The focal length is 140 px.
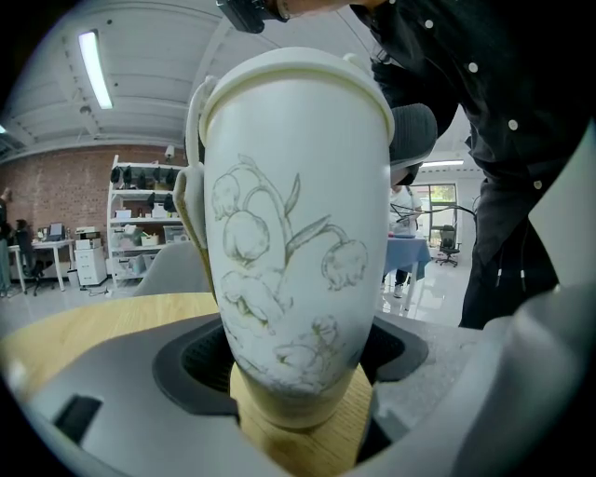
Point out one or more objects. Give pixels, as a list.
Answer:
- flowered bottle (296,215)

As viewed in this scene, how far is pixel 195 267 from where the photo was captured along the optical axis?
49.5 cm

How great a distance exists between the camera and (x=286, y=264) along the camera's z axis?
0.06m

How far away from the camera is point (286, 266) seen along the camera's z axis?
60 mm
